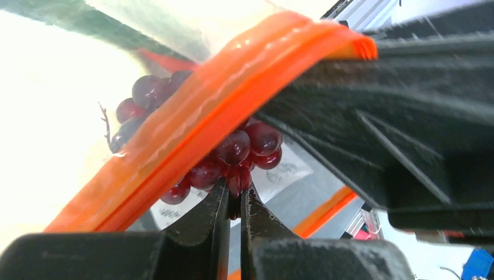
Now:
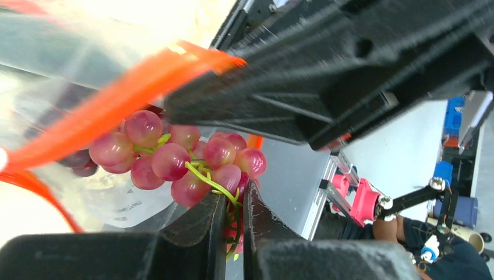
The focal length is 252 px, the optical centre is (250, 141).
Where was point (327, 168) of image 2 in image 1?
[354, 222]
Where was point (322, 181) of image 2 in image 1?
[345, 233]
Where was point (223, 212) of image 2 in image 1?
on the gripper
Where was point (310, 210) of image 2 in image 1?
hidden
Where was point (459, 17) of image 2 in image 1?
out of view
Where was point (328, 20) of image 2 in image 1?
out of view
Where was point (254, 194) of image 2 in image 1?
on the gripper
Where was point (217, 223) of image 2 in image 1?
on the gripper
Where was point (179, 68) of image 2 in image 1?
moved
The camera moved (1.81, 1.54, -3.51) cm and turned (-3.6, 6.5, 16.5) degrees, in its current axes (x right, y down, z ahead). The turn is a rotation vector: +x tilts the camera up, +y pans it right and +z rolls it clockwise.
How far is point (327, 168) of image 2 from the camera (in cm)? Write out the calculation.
In image 1: (354, 222)
Lens distortion: small
Corrected for the turn = (354, 222) rotated by (3.6, -6.5, -16.5) degrees = (336, 175)
Shift in x = 336 - 327 = 9 px, too small to triangulate
Depth by eye: about 79.4 cm
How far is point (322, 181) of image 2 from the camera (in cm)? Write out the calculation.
In image 1: (345, 233)
Lens distortion: small
Corrected for the turn = (345, 233) rotated by (3.6, -6.5, -16.5) degrees = (331, 188)
Shift in x = 331 - 322 = 9 px, too small to triangulate
Depth by eye: about 76.3 cm
